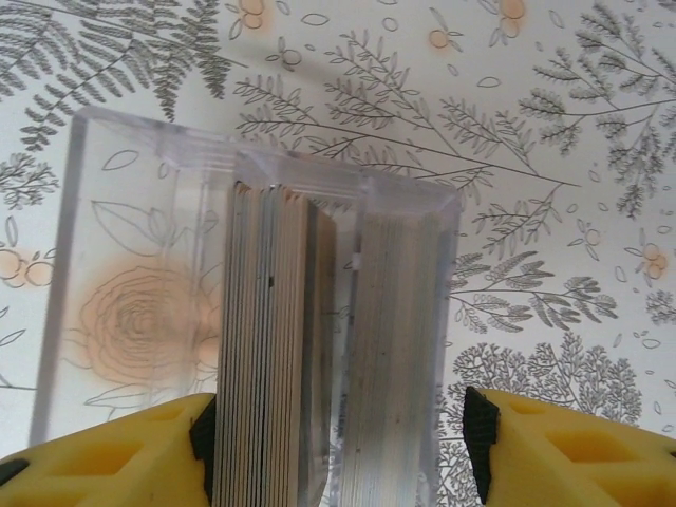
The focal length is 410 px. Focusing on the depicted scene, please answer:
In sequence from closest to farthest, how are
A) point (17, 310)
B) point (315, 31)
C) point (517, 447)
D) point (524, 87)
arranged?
point (517, 447) → point (17, 310) → point (315, 31) → point (524, 87)

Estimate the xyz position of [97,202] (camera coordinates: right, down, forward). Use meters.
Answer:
(-0.084, -0.017, 0.140)

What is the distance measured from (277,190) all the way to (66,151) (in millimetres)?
98

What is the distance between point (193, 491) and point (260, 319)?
0.033 meters

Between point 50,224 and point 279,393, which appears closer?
point 279,393

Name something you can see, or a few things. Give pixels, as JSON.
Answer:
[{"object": "clear stand", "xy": [137, 210]}]

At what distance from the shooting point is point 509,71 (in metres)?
0.186

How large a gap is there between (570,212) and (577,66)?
71 mm

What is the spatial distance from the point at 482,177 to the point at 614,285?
87mm

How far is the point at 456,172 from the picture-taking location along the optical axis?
0.581 ft

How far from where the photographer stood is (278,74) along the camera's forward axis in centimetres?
15.8

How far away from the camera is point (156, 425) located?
0.074m

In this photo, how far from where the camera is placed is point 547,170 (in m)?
0.189

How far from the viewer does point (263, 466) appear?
0.082 metres

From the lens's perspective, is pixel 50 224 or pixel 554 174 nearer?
pixel 50 224

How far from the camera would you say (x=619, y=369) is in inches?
7.73

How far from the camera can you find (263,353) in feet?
0.276

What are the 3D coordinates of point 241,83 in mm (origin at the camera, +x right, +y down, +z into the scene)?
(-38, -64, 154)
